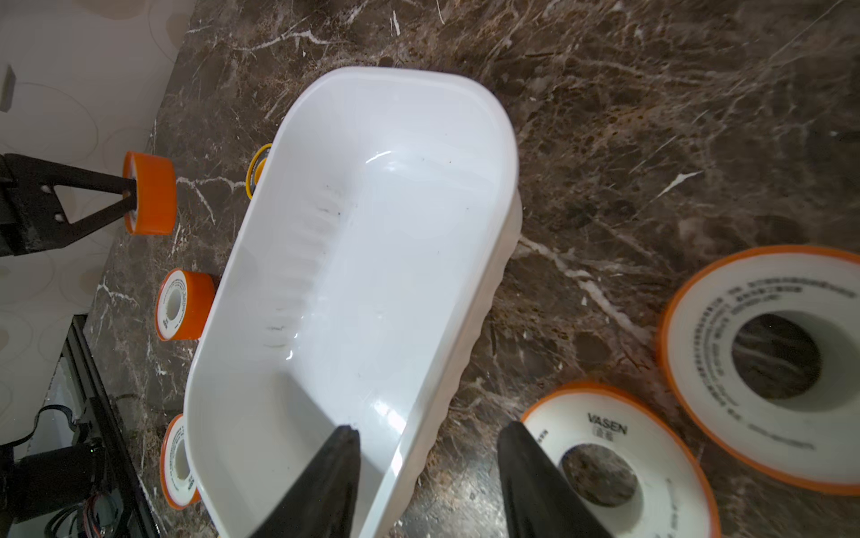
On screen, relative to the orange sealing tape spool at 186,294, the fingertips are lower.
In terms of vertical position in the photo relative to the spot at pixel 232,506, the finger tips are further up.
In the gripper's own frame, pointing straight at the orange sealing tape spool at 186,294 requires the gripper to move down.
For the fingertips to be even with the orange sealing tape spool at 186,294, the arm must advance 7.9 inches.
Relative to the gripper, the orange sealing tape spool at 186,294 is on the left.
